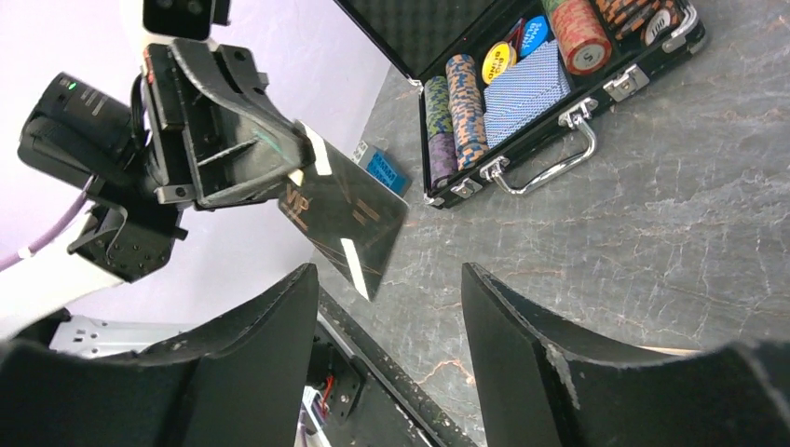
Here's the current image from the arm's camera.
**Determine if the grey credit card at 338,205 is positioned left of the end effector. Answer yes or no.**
yes

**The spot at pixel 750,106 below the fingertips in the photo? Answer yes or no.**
No.

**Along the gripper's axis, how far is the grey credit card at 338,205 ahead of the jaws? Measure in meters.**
Approx. 0.043 meters.

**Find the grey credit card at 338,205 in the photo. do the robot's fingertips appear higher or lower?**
Lower.

